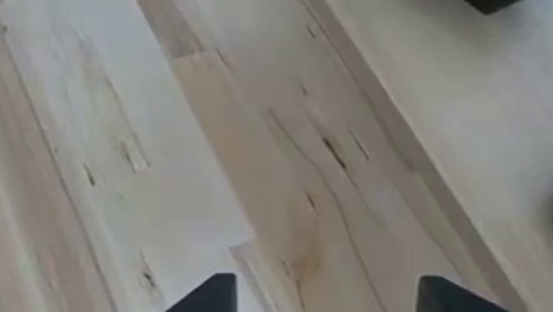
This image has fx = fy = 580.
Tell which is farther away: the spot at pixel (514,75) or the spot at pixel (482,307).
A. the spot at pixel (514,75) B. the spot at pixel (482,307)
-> A
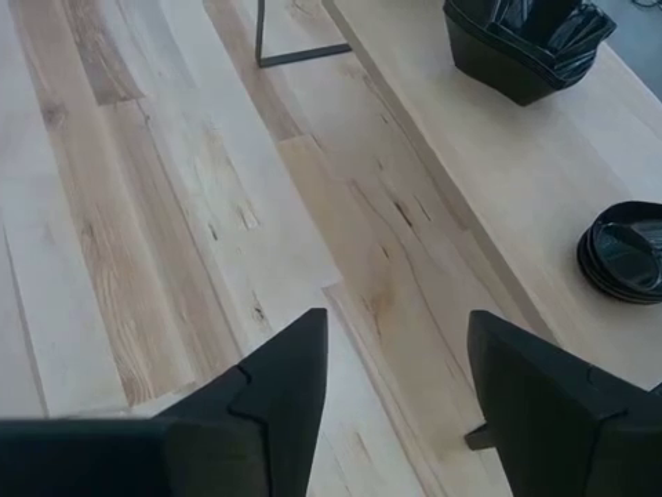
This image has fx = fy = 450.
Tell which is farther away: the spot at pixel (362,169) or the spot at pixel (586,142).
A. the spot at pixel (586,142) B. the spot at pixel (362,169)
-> B
